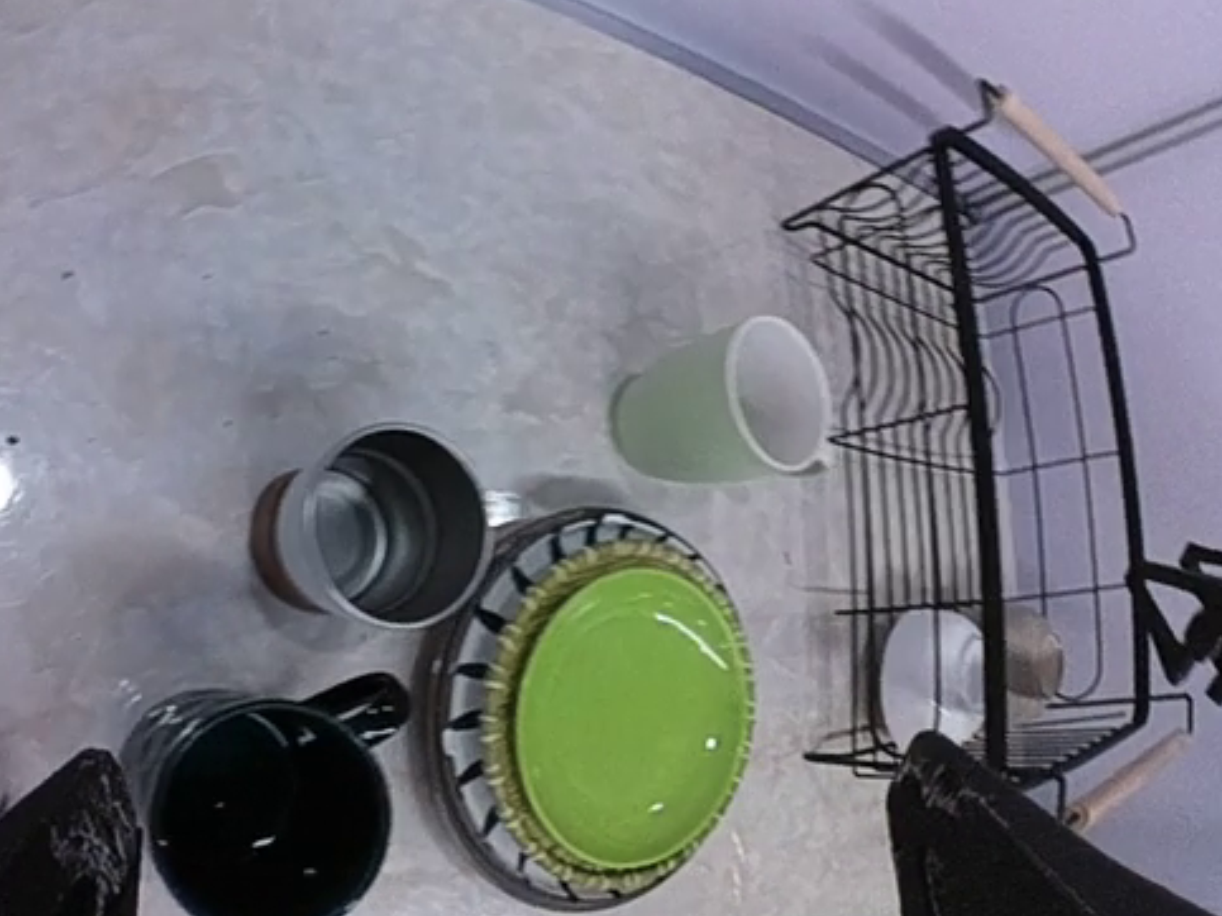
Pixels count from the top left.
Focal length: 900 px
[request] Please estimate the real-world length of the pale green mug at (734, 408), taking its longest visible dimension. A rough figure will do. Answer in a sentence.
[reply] My estimate is 123 millimeters.
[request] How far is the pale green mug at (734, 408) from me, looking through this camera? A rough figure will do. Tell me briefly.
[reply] Maybe 418 millimeters.
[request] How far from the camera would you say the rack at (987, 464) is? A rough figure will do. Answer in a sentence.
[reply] That's 460 millimeters.
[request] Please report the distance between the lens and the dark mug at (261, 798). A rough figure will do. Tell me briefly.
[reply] About 310 millimeters.
